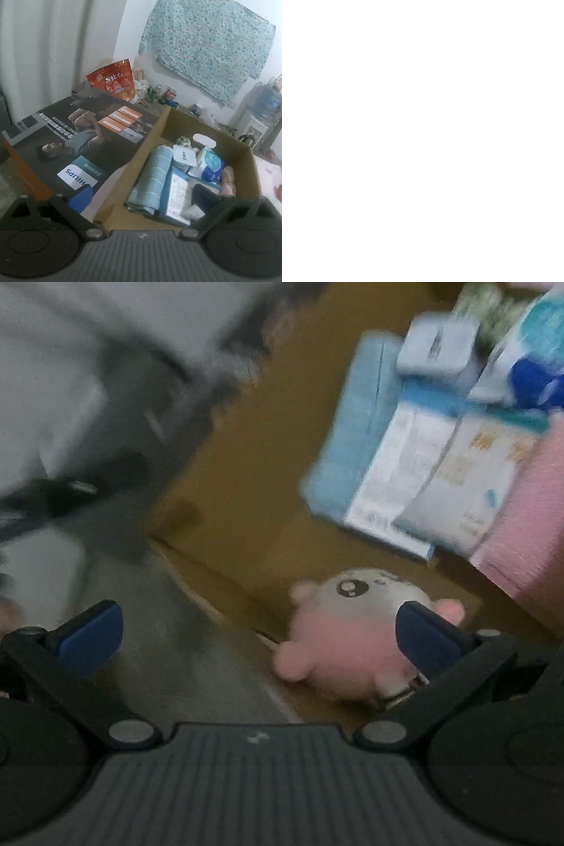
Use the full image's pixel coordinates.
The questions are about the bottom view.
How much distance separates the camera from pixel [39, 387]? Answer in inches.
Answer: 43.1 inches.
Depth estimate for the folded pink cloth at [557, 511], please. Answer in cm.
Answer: 21.8 centimeters.
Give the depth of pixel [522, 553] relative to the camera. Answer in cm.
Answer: 22.7 centimeters.
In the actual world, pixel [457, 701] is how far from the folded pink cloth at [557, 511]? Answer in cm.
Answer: 20.9 centimeters.
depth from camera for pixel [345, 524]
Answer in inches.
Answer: 13.5 inches.
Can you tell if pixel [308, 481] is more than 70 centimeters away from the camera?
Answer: No.
